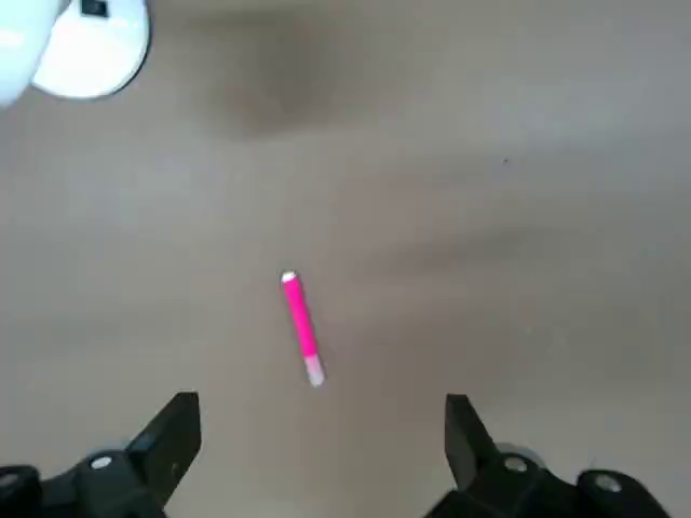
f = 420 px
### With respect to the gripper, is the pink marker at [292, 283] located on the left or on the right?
left

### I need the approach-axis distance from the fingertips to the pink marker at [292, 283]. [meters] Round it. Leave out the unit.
0.29

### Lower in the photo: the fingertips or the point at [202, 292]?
the fingertips

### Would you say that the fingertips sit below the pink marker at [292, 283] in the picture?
yes

